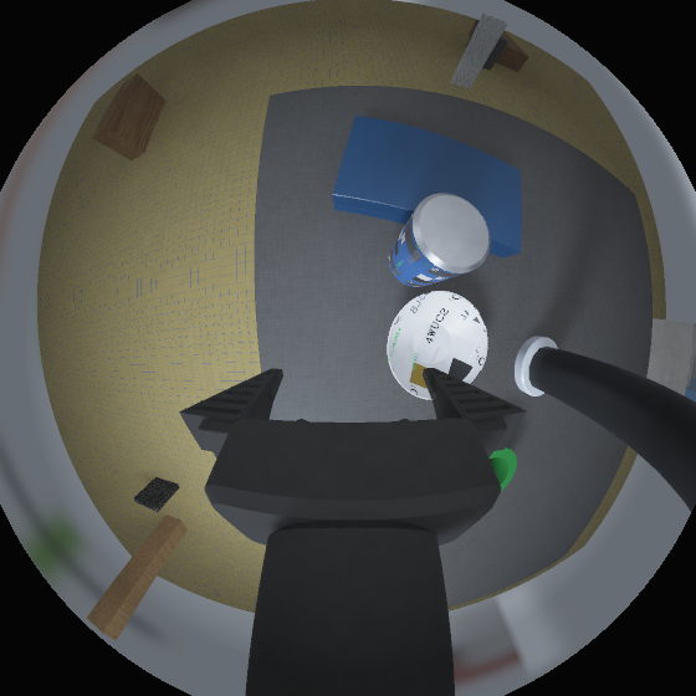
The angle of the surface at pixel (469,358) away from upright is 49 degrees.
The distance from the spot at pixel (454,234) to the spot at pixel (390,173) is 0.131 metres.
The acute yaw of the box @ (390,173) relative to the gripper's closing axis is 12 degrees.
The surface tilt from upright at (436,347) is 90 degrees.
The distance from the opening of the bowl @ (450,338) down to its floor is 0.031 metres.
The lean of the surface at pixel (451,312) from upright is 52 degrees.
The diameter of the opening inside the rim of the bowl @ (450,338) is 0.122 metres.
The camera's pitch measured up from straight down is 9 degrees.
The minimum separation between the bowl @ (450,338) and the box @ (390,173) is 0.076 metres.
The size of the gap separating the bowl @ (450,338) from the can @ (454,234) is 0.008 metres.
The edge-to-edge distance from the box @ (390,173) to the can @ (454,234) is 0.011 metres.
